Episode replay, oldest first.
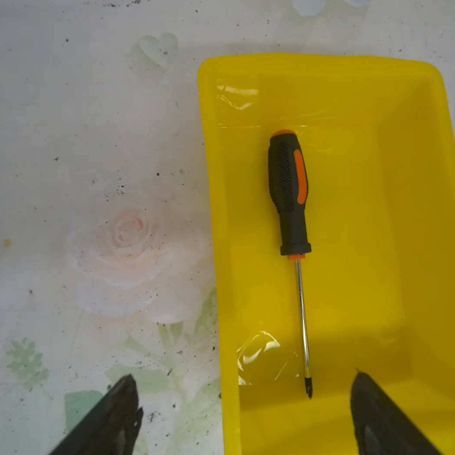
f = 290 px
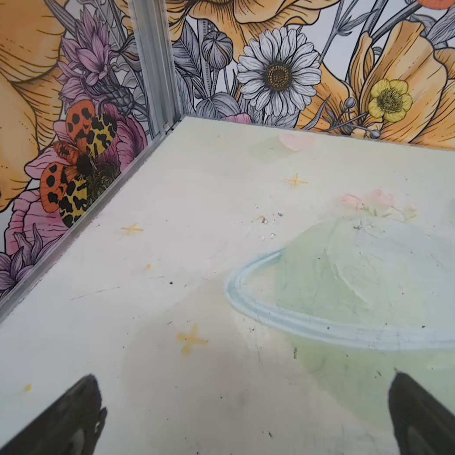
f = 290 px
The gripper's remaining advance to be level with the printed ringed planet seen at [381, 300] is 0.135 m.
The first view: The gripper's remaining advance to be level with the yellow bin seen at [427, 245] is 0.146 m.
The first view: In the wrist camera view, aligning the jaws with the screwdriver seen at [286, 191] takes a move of 0.035 m right and 0.003 m up.
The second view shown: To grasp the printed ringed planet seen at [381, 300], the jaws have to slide right.
